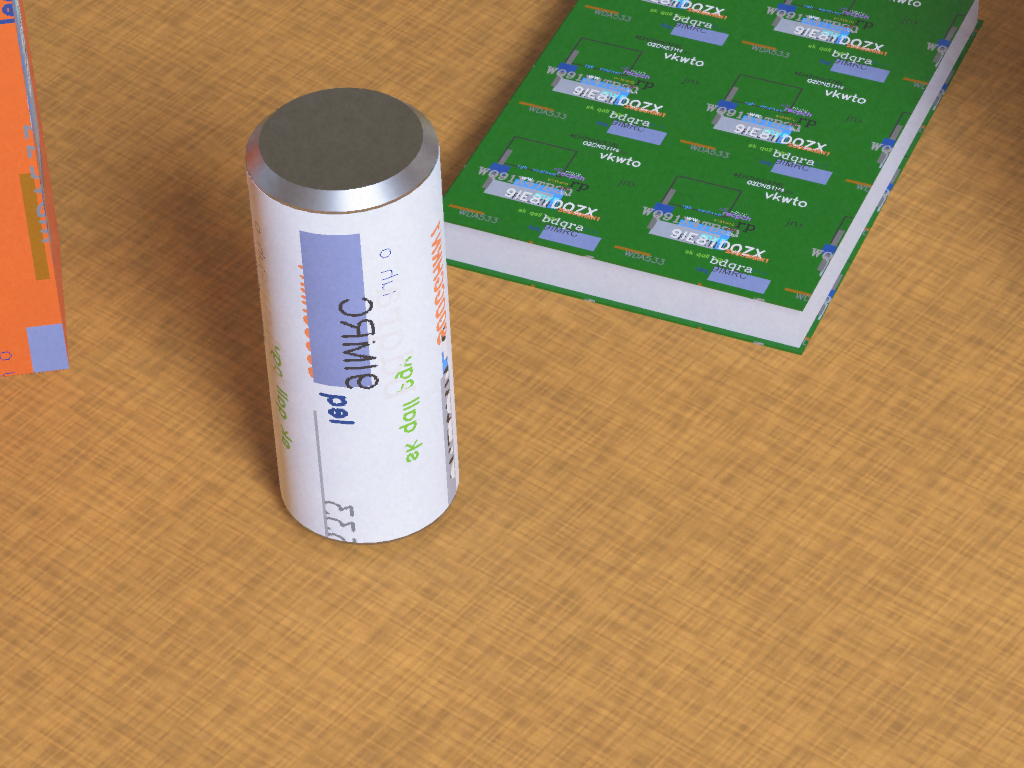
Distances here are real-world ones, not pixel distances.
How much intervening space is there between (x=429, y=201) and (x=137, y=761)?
0.175 m

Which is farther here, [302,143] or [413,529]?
[413,529]

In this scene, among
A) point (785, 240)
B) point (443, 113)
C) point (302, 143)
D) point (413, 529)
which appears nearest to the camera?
point (302, 143)

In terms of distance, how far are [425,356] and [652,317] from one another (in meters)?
0.133

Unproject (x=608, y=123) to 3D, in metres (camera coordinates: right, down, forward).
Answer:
(0.031, -0.084, 1.171)

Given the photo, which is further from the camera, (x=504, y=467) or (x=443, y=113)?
(x=443, y=113)

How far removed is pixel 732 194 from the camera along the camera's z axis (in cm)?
114.2

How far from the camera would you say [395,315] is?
997 millimetres

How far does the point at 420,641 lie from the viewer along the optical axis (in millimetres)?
1029

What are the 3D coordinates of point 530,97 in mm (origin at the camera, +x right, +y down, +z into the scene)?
(6, -94, 1182)

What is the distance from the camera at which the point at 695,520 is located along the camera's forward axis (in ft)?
3.482

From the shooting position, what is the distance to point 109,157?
1.197 metres

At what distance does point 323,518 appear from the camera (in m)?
1.049

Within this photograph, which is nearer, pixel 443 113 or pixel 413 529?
pixel 413 529

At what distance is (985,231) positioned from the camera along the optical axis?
1.154 metres

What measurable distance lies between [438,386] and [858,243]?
0.184 m

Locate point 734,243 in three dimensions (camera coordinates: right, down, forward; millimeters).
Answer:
(69, -44, 1124)

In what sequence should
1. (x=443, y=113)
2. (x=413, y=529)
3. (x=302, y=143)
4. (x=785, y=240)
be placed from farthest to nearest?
(x=443, y=113) > (x=785, y=240) > (x=413, y=529) > (x=302, y=143)

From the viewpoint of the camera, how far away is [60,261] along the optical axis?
115.2cm

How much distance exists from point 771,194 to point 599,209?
0.179 feet

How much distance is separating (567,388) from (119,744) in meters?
0.190

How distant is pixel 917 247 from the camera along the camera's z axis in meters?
1.149

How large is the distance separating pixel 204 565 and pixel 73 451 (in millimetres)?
66
